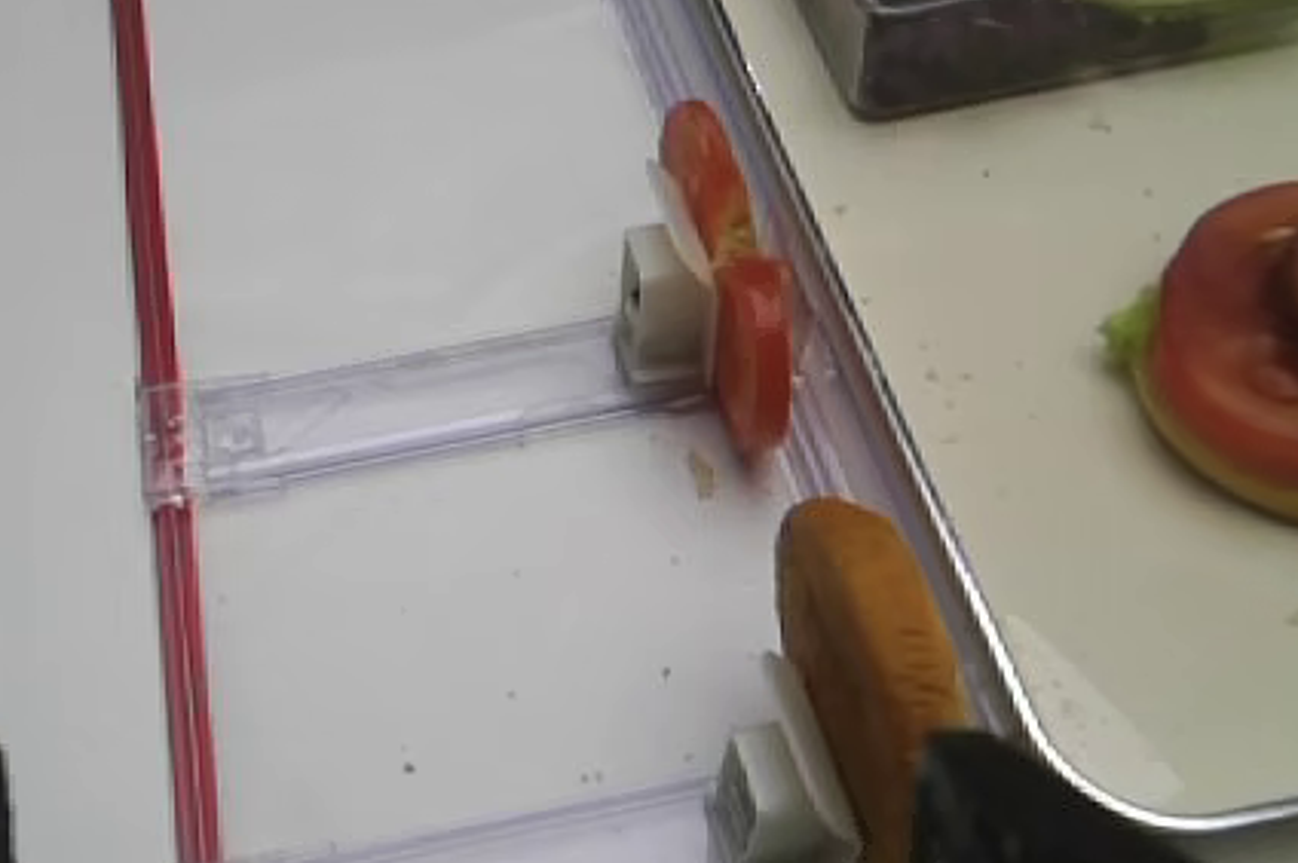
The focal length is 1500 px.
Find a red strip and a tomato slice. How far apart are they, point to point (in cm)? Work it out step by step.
Red strip: at (182, 625), depth ≈ 37.7 cm
Tomato slice: at (751, 289), depth ≈ 35.0 cm
Difference across the image ≈ 16.0 cm
Depth difference = 37.7 - 35.0 = 2.7 cm
Distance = √(difference across the image² + depth difference²) = √(16.0² + 2.7²) = 16.2 cm
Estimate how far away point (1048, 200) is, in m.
0.43
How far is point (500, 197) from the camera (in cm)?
45.1
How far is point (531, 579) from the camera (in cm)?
37.7
